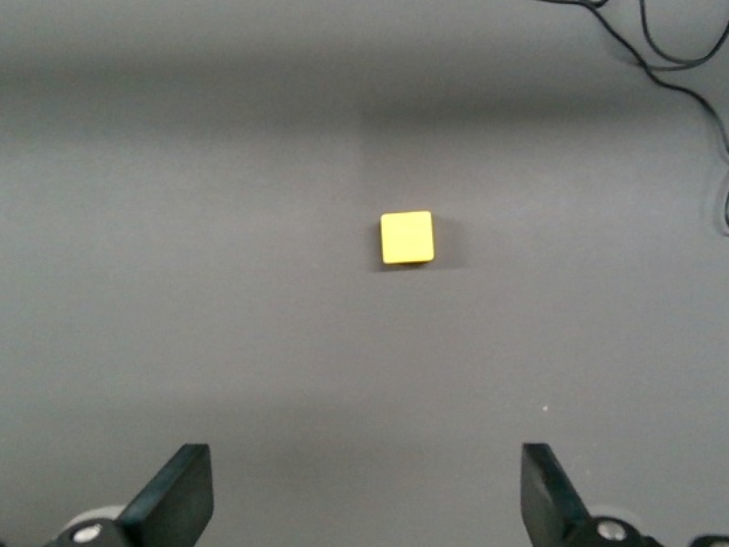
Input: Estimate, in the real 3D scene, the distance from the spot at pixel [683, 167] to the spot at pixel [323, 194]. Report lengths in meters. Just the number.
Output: 0.385
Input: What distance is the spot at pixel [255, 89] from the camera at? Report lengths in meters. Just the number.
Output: 0.595
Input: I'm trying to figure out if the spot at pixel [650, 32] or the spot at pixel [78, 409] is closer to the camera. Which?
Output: spot at pixel [650, 32]
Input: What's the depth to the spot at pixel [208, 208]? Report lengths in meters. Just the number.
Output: 0.608
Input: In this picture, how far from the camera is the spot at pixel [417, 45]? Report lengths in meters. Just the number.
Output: 0.570
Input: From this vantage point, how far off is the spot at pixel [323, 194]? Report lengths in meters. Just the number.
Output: 0.590
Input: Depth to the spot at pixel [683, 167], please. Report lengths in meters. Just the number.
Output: 0.538
